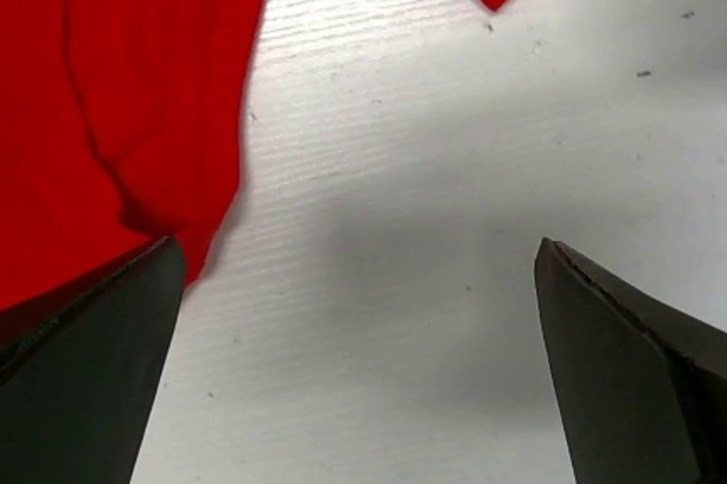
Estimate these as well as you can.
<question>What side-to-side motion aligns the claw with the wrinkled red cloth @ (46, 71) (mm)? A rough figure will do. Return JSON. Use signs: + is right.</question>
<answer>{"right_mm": -106}</answer>
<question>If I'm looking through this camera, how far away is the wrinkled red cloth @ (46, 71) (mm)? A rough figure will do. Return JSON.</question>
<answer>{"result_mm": 215}</answer>
